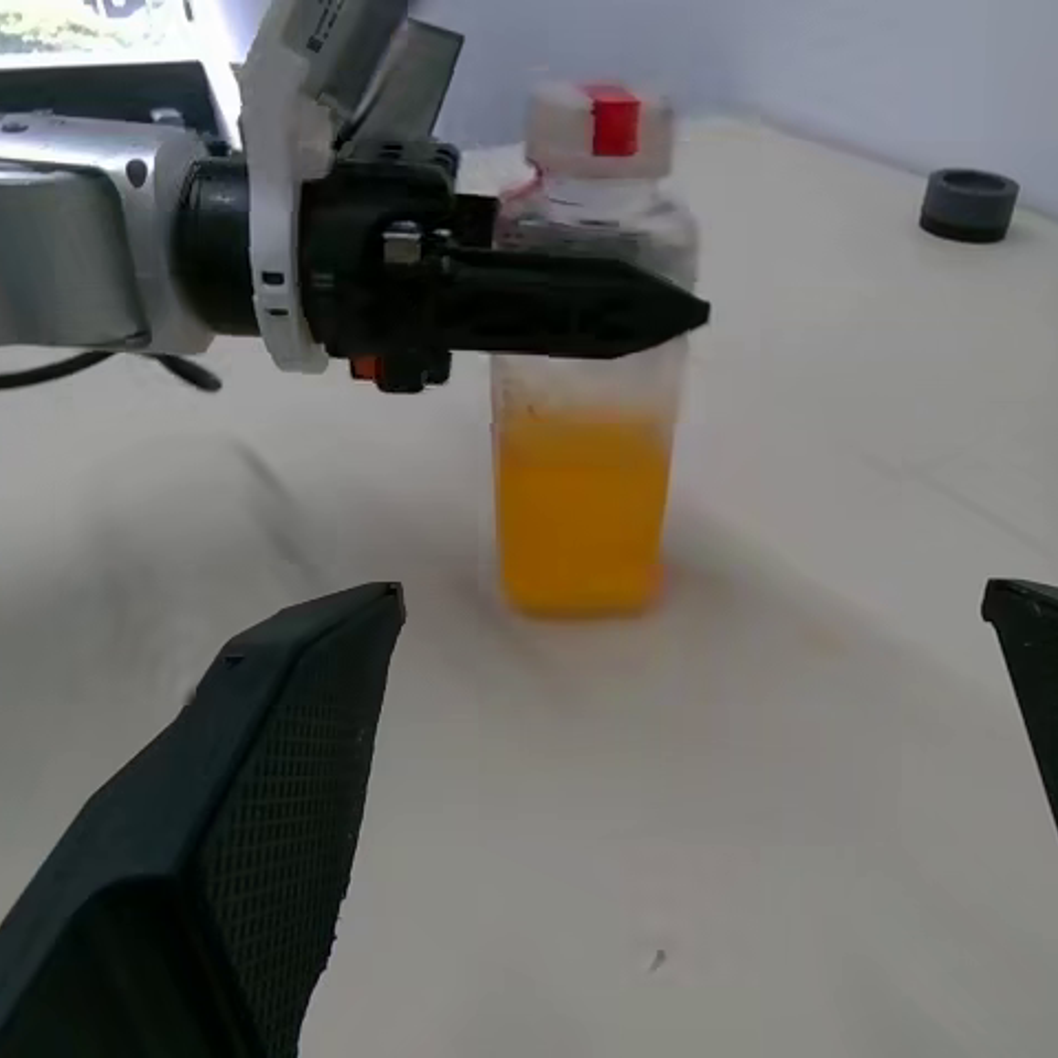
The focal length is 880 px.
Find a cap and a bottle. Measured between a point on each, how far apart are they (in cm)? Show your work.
Cap: pixel (598, 131), depth ≈ 21.8 cm
Bottle: pixel (583, 428), depth ≈ 25.6 cm
Difference across the image ≈ 7.1 cm
Depth difference = 25.6 - 21.8 = 3.8 cm
Total distance = √(difference across the image² + depth difference²) = √(7.1² + 3.8²) = 8.1 cm
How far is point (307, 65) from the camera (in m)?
0.195
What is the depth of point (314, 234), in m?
0.220
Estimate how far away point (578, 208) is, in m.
0.227
